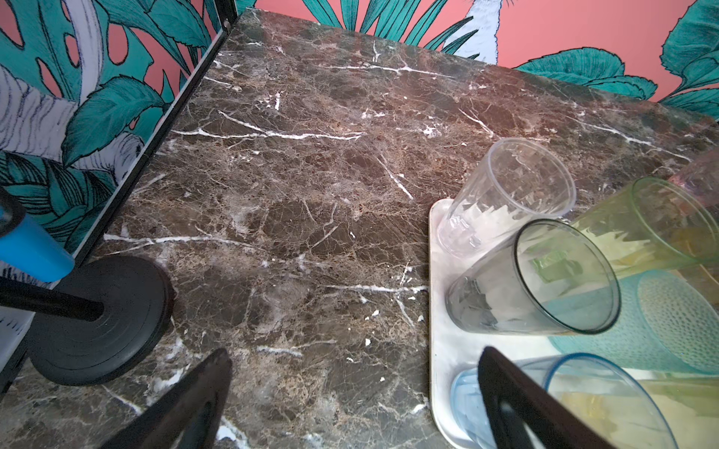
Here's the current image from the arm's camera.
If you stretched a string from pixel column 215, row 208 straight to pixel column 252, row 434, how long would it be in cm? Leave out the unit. 23.8
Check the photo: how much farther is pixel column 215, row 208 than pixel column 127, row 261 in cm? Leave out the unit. 5.7
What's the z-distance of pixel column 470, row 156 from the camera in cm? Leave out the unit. 43.4
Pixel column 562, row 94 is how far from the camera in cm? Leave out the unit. 55.3
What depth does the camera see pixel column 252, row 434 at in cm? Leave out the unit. 23.6
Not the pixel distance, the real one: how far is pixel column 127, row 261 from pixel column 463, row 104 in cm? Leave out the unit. 56.8
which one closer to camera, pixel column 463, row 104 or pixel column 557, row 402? pixel column 557, row 402
